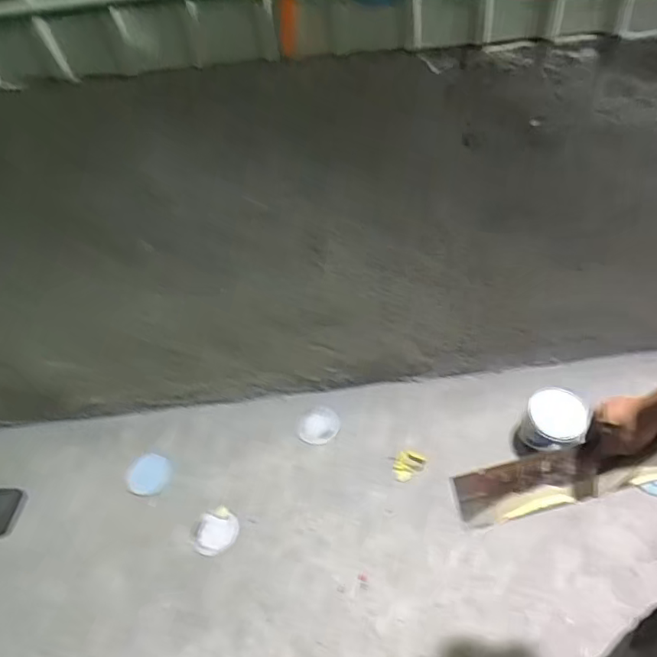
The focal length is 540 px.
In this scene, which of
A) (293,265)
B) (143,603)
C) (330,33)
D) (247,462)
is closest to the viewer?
(330,33)

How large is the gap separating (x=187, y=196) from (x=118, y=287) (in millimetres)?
332

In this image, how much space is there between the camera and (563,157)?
1058 millimetres

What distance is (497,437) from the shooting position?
1507 millimetres

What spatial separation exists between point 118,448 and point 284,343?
1.846ft

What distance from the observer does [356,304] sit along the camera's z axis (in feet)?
4.453

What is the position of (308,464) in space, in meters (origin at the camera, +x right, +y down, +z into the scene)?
(-0.048, 0.371, 1.495)

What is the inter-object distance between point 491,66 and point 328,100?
279 mm

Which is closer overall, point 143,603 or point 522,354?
point 143,603

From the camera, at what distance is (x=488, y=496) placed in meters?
0.712

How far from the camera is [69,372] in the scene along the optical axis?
1506mm

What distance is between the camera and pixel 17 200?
1074 millimetres

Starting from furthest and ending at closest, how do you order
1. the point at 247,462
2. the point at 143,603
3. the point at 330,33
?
the point at 247,462, the point at 143,603, the point at 330,33

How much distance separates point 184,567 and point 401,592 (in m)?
0.542

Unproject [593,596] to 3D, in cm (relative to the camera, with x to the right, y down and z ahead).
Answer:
(61.8, 62.3, 119.6)

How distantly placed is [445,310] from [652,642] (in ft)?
3.157

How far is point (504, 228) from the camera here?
1.224 metres

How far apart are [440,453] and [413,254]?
593 mm

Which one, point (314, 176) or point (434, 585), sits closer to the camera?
point (314, 176)

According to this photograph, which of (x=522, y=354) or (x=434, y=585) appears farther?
(x=522, y=354)

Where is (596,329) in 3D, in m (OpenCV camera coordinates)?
(0.770, 0.002, 1.484)

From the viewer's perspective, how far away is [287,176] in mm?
1033

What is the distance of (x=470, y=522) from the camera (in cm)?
72.6
